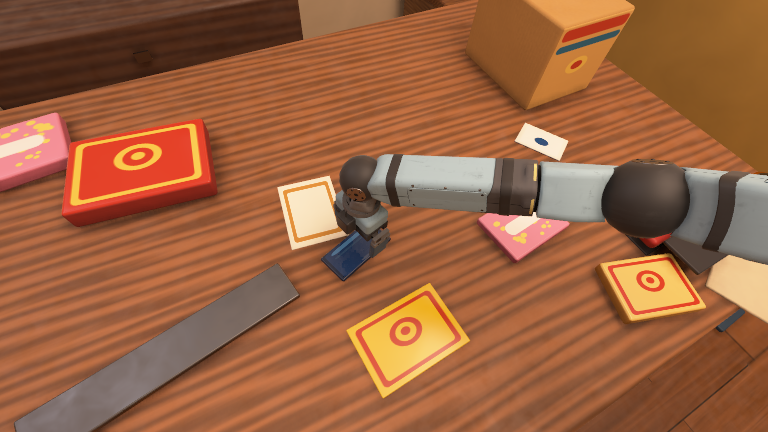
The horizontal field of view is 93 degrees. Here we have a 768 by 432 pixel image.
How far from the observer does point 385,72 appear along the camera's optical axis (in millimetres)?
1164

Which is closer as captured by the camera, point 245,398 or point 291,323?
point 245,398

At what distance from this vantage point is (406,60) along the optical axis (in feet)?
3.954

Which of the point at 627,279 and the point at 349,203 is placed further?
the point at 627,279

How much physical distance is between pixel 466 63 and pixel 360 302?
885mm

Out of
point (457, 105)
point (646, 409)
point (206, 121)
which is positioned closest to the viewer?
point (206, 121)

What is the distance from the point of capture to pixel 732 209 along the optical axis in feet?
1.262

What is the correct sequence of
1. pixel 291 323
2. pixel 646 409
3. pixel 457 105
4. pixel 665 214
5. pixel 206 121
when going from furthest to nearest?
pixel 646 409, pixel 457 105, pixel 206 121, pixel 291 323, pixel 665 214

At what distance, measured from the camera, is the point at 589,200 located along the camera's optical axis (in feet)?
1.574

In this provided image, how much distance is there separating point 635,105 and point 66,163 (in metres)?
1.577

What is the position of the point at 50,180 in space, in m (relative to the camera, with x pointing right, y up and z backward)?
(-0.788, 0.084, -0.869)

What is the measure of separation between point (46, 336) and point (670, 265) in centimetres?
126.4

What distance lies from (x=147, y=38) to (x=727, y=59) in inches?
98.85

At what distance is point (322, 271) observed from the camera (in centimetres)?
78.1

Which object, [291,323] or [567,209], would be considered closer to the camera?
[567,209]

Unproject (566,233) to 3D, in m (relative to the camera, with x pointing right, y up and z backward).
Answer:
(0.432, -0.041, -0.869)

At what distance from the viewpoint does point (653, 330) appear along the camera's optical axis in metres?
0.752

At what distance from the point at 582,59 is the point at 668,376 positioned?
123.5 centimetres

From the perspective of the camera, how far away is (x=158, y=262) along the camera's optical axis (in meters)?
0.771

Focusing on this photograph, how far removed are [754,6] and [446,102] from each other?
67.00 inches

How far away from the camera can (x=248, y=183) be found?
897mm

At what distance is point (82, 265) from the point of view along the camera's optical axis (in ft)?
2.488

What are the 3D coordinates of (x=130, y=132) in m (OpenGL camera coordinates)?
(-0.616, 0.203, -0.893)
